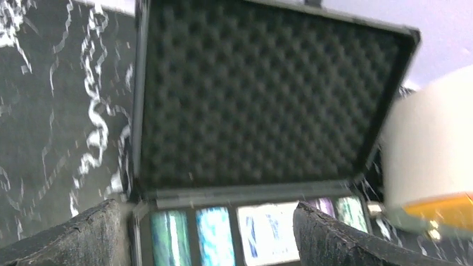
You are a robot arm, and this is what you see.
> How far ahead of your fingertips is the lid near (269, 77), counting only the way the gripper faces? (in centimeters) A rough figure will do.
~22 cm
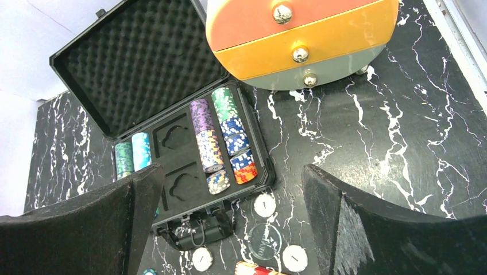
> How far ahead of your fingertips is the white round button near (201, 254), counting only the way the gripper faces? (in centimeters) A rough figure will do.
~5 cm
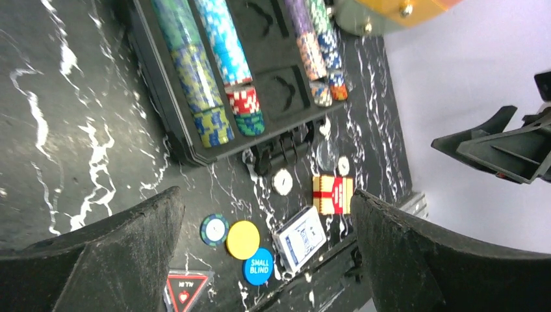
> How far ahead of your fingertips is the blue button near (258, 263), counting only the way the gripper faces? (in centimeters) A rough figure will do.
~6 cm
